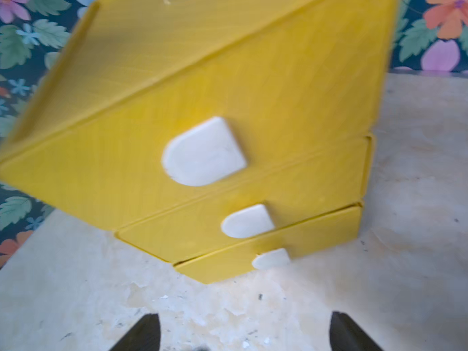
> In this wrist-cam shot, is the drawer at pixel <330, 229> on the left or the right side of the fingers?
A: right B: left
A
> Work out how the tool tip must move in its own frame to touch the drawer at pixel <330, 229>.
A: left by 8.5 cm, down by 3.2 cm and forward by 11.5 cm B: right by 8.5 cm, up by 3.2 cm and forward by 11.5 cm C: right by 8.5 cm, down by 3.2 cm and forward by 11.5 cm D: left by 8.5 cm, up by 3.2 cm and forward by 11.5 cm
C
